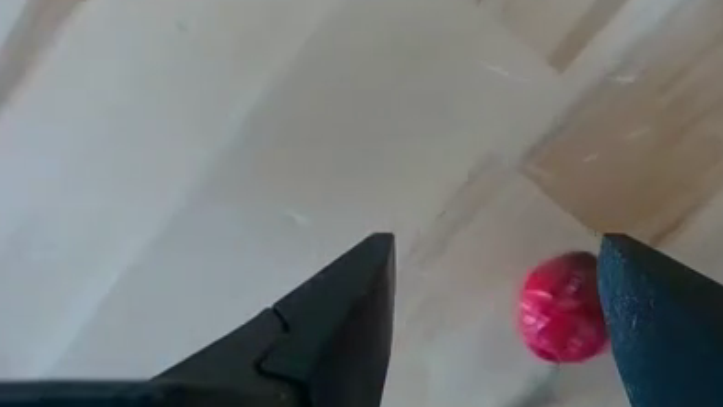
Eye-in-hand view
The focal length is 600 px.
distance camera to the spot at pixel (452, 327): 141 millimetres.
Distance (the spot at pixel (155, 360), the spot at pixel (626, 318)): 113 millimetres.
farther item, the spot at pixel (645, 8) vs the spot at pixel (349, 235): The spot at pixel (349, 235).
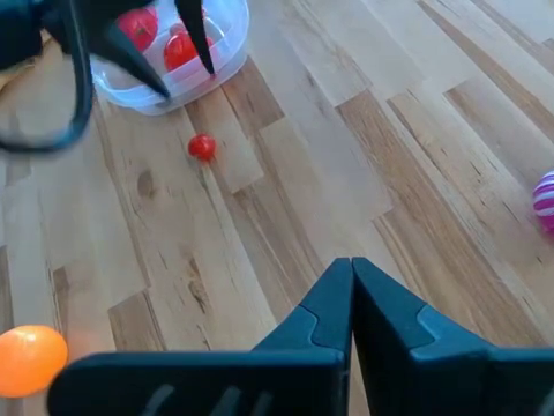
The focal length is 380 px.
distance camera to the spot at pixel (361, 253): 294 millimetres.
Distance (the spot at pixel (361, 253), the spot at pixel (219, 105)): 215 millimetres.
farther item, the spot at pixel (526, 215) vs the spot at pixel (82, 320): The spot at pixel (82, 320).
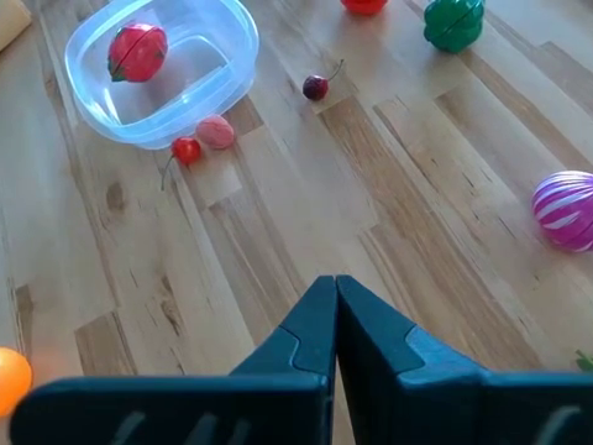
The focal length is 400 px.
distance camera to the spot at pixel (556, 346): 260 millimetres.
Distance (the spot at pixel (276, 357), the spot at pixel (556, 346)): 269 millimetres.
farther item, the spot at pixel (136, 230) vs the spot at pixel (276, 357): The spot at pixel (136, 230).
